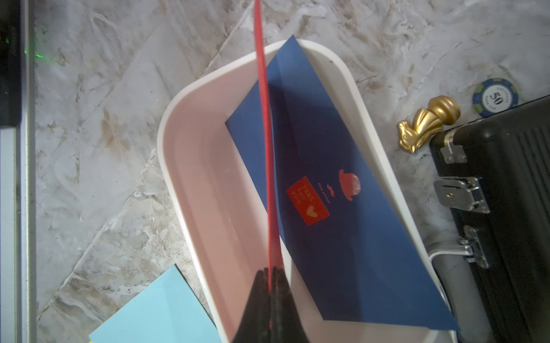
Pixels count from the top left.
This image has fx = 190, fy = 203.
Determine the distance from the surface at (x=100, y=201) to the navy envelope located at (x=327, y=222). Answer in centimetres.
From the surface at (x=100, y=201) to the navy envelope located at (x=327, y=222) it is 26.2 centimetres.
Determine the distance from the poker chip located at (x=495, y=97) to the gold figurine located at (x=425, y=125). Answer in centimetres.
From the poker chip located at (x=495, y=97) to the gold figurine located at (x=425, y=125) it is 8.3 centimetres.
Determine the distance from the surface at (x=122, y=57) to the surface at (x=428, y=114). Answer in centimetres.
From the surface at (x=122, y=57) to the surface at (x=428, y=114) it is 34.3 centimetres.
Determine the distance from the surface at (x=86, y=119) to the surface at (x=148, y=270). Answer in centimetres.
From the surface at (x=86, y=119) to the surface at (x=148, y=270) it is 18.7 centimetres.
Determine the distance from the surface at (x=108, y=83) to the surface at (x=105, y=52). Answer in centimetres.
From the surface at (x=108, y=83) to the surface at (x=105, y=52) it is 3.7 centimetres.
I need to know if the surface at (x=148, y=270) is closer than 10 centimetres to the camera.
No.
